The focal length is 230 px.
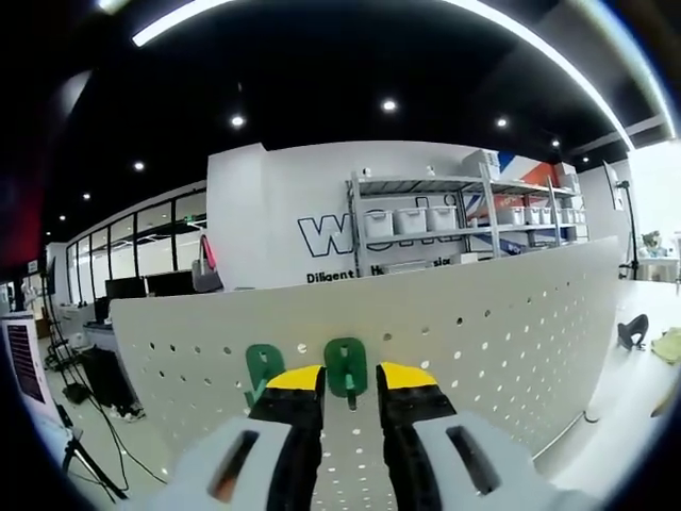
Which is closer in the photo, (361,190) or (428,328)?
(428,328)

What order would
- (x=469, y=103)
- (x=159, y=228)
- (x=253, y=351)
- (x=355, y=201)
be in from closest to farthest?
(x=253, y=351), (x=355, y=201), (x=469, y=103), (x=159, y=228)

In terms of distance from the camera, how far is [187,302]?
0.122m

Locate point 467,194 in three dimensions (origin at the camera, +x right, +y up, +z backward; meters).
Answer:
(1.637, 0.898, -2.633)

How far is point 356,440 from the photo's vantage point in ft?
0.436

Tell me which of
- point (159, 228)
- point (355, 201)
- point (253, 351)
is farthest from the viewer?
point (159, 228)

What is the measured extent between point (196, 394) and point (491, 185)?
303.5 cm

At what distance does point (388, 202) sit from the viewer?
261.8cm

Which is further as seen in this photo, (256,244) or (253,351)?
(256,244)

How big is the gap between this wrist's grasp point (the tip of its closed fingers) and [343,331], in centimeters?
1.0

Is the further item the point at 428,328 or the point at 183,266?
the point at 183,266

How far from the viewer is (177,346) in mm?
121

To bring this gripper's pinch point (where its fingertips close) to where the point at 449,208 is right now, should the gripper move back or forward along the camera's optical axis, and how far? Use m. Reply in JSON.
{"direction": "forward", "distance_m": 1.894}

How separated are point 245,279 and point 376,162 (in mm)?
2068

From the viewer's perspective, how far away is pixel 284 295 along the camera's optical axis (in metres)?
0.126

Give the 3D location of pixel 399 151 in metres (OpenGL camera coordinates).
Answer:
(0.688, 1.412, -2.618)

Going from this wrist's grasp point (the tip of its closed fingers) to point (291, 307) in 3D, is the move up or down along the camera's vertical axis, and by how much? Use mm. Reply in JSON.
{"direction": "up", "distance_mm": 23}

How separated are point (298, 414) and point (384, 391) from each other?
3.6cm

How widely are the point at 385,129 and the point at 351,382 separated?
307.3 cm

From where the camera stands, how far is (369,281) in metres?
0.130

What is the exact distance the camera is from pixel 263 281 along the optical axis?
7.544 ft

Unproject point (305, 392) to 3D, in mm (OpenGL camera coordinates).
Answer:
(-19, -60, -90)

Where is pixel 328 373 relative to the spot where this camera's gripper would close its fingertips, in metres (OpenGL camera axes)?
(-0.009, -0.020, -0.004)

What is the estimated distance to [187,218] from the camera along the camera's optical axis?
285.9 centimetres

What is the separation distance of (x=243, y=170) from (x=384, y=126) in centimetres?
185.0

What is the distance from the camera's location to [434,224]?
2.025 metres

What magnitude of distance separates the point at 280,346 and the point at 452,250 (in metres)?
2.875
